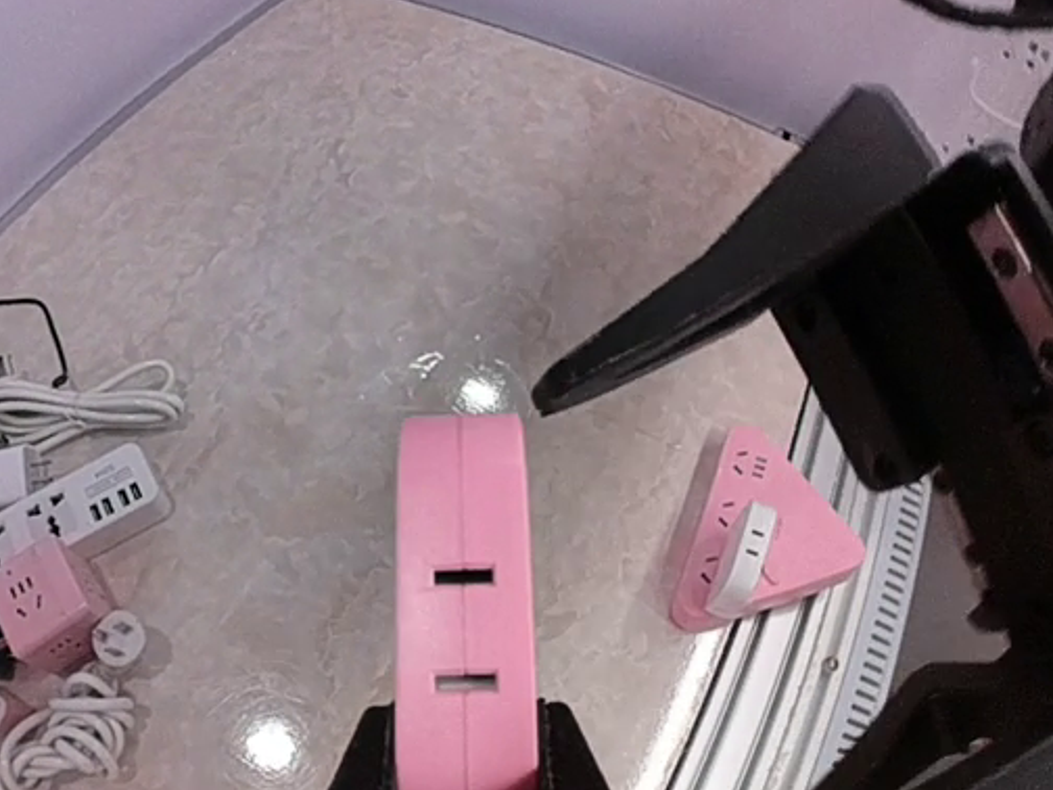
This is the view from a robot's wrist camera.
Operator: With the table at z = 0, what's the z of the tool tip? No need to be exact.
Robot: 0.35 metres
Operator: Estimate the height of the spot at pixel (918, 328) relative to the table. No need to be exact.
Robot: 0.36 metres
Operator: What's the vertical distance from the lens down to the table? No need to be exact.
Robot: 0.46 metres
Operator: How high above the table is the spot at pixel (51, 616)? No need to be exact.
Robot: 0.06 metres
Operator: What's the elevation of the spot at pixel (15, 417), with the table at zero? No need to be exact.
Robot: 0.02 metres
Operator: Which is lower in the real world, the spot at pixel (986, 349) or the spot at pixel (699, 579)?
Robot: the spot at pixel (699, 579)
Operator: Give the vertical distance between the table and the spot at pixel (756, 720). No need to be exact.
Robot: 0.00 metres
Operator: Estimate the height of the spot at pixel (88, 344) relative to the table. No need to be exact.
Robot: 0.00 metres
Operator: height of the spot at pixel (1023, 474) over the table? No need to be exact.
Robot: 0.36 metres
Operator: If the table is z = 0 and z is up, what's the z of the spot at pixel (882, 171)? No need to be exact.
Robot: 0.39 metres
